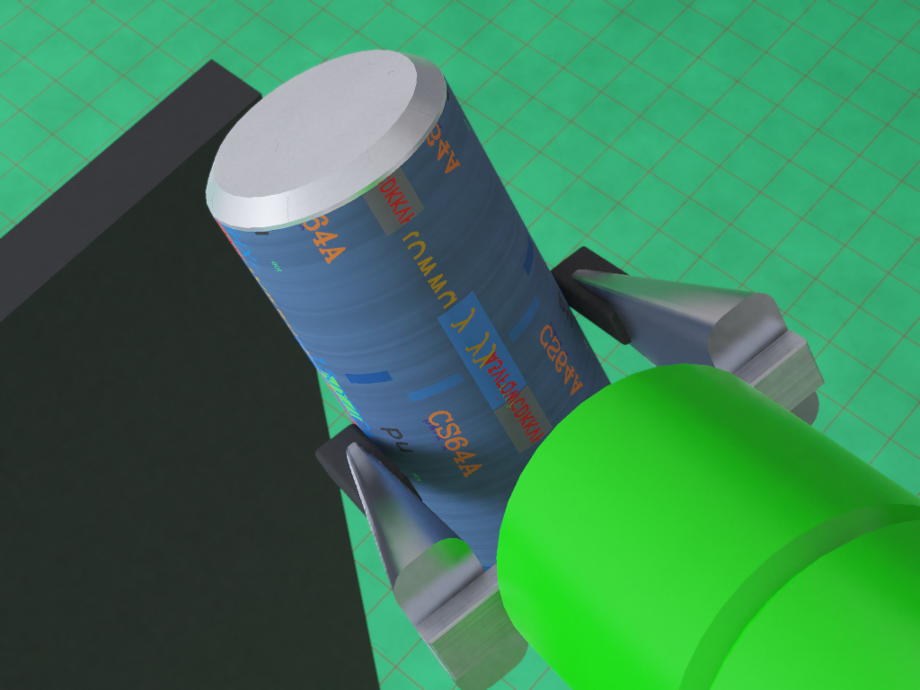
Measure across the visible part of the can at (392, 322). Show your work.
Actual size ≈ 5.2 cm
Edge pixels: (319, 372), (527, 230)
Size in pixels = sqrt((527 - 319)^2 + (372 - 230)^2) = 252 px
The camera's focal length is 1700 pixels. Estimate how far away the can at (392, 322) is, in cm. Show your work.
Depth = focal length * actual size / size in pixels = 1700 * 5.2 / 252 = 35.1 cm
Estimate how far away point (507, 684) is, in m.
1.30
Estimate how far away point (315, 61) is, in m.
1.62
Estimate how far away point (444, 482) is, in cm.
35.8
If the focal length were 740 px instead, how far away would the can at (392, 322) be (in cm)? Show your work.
Depth = focal length * actual size / size in pixels = 740 * 5.2 / 252 = 15.3 cm
